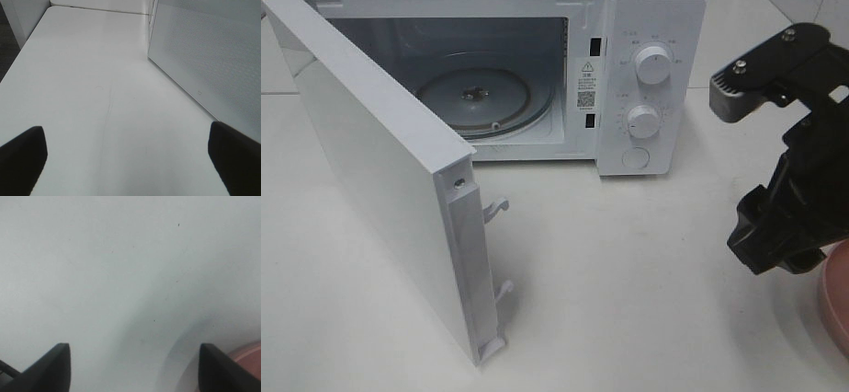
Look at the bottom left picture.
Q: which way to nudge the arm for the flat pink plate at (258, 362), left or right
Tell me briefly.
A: From what I can see, right.
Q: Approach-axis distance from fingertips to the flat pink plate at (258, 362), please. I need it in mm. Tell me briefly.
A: Estimated 147 mm.
